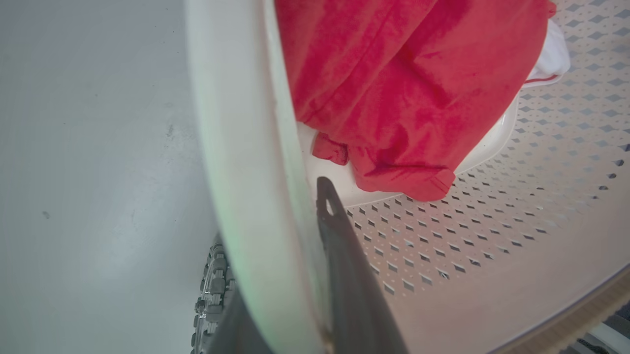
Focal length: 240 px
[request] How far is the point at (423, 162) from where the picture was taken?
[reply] about 9.0 in
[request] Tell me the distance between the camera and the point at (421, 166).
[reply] about 9.1 in
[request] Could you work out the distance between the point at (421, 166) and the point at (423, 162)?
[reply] about 0.2 in
